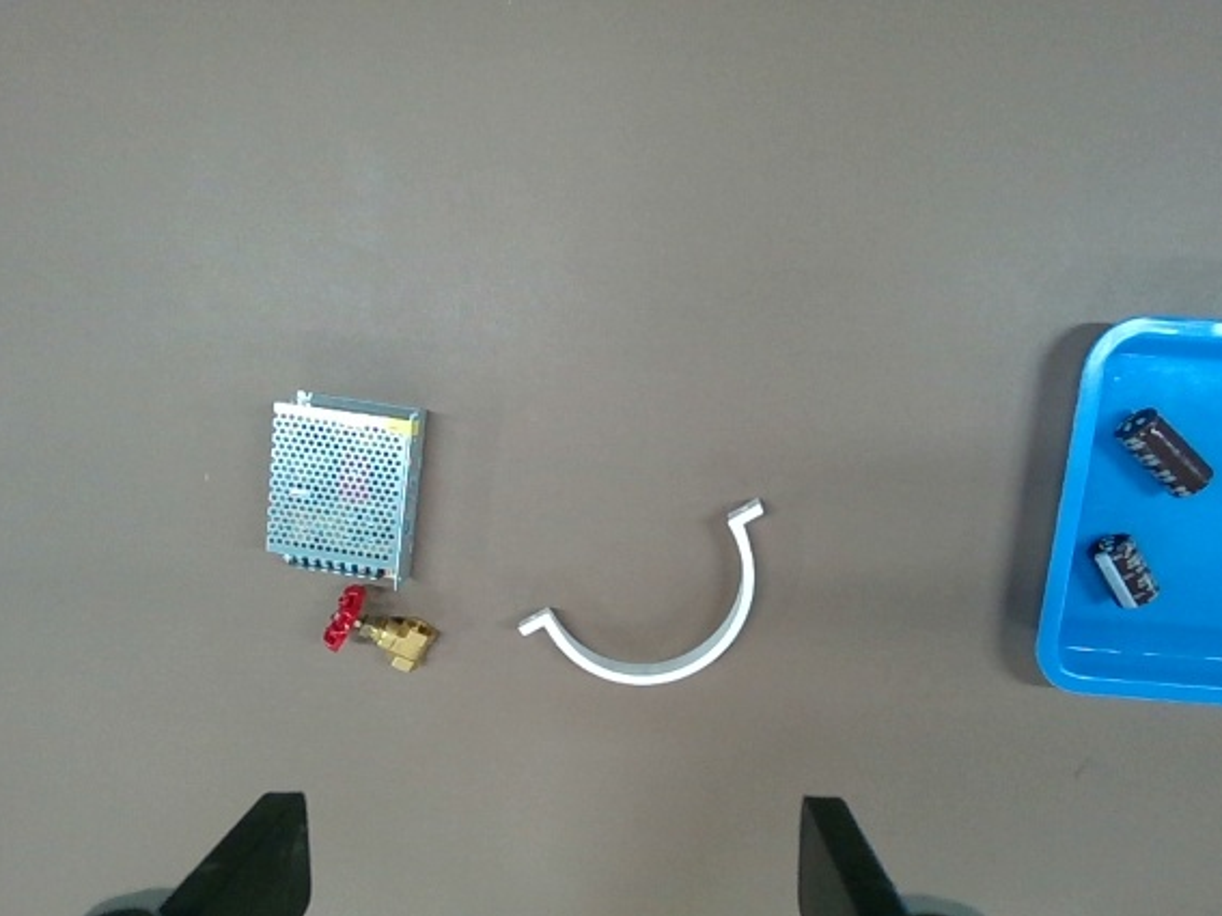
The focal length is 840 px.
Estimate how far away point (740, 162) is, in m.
0.568
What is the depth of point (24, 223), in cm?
60.5
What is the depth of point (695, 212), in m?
0.576
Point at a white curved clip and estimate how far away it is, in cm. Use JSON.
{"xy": [630, 673], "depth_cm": 62.5}
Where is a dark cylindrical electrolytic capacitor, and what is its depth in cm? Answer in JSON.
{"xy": [1151, 440], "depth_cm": 55.8}
